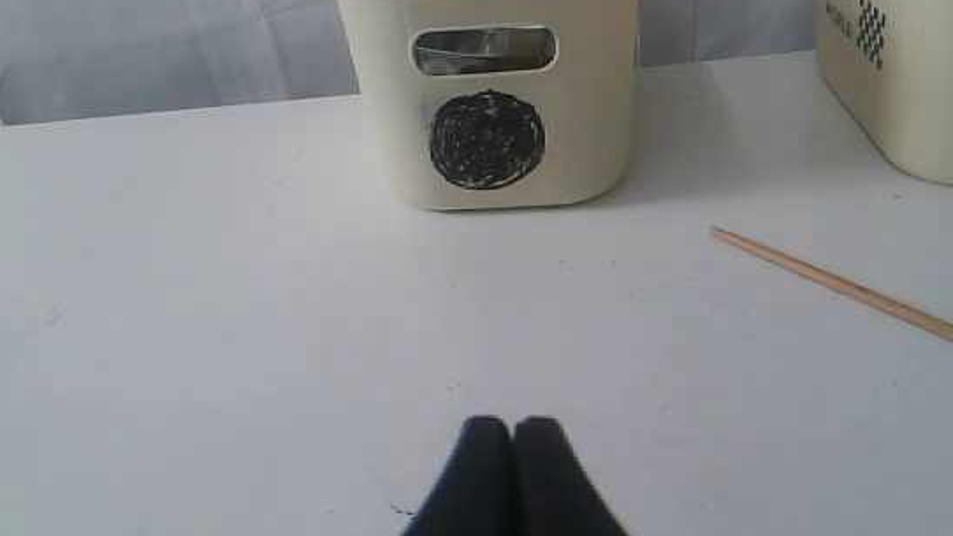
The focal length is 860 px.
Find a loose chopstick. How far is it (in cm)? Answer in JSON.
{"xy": [890, 308], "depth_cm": 41.6}
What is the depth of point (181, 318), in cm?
46.4
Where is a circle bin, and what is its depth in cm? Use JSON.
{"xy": [494, 43], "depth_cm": 46.8}
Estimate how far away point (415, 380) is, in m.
0.40
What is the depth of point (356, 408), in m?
0.39
